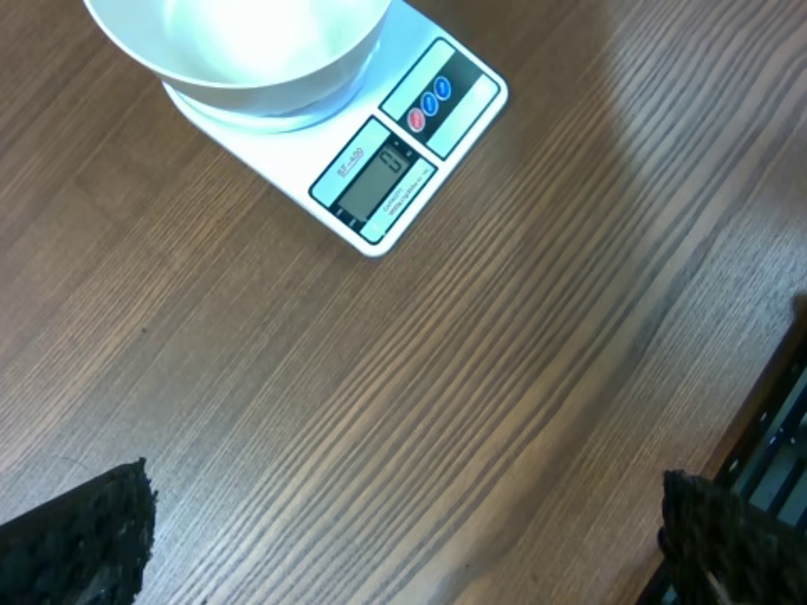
gripper to the scale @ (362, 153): go left or go right?
1) left 2) right
=> 1
Quick check: fingertips to the scale, along the approach axis, how far?
1) 281 mm 2) 417 mm 3) 917 mm 4) 619 mm
=> 1
Measure how far the scale sits above or below the gripper's centerline in the wrist view.
=> up by 6 mm
